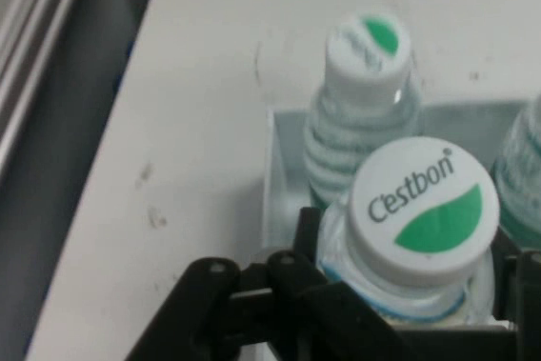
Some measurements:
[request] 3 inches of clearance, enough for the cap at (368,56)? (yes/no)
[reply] yes
